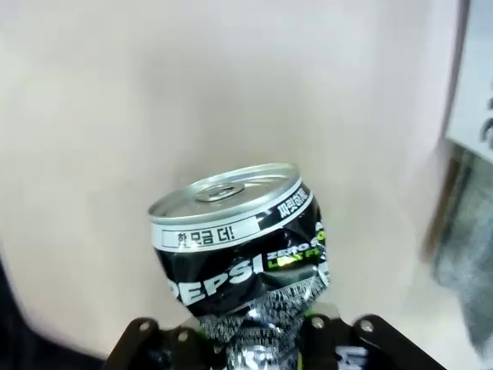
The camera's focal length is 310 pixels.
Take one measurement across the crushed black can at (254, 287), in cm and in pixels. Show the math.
Physical span ≈ 5.4 cm
Edge pixels: (192, 314), (326, 258)
Apparent span = √((326 - 192)² + (314 - 258)²) = 145 px
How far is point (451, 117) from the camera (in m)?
0.129
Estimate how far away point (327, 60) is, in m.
0.132
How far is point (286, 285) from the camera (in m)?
0.104
